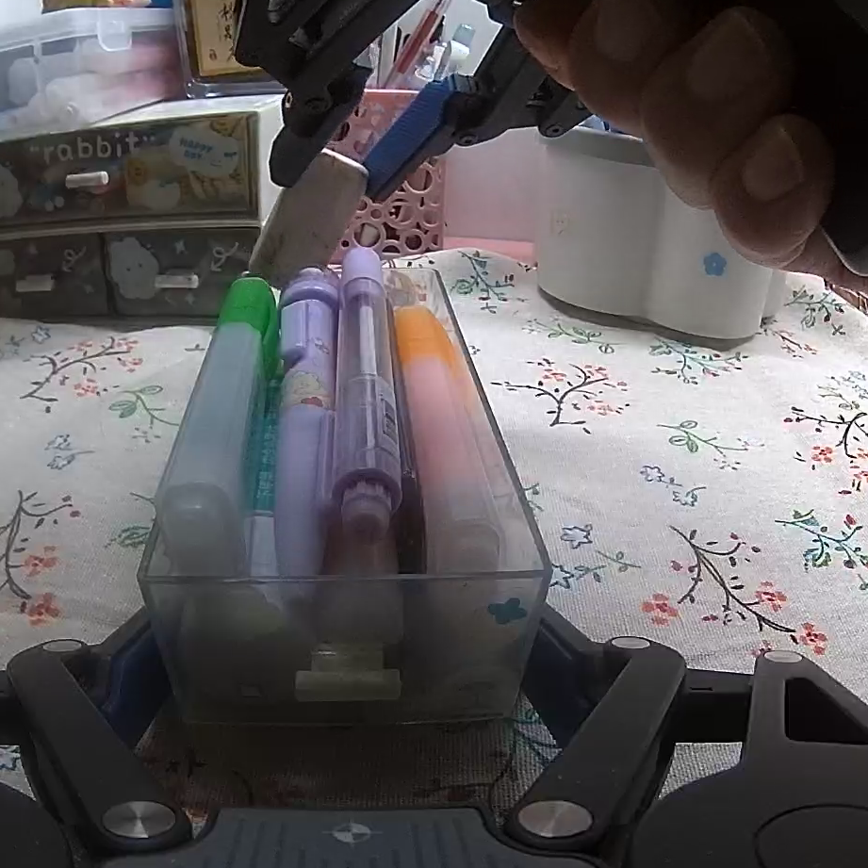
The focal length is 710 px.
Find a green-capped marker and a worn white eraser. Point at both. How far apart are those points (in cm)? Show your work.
Green-capped marker: pixel (250, 341), depth ≈ 16.6 cm
Worn white eraser: pixel (308, 221), depth ≈ 22.4 cm
Offset in the image plane ≈ 5.0 cm
Depth offset = 22.4 - 16.6 = 5.8 cm
Distance = √(offset in the image plane² + depth offset²) = √(5.0² + 5.8²) = 7.7 cm
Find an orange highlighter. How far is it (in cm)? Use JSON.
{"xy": [434, 379], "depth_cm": 16.8}
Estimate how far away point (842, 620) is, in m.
0.155
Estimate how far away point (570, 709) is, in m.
0.104
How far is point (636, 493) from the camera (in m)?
0.207
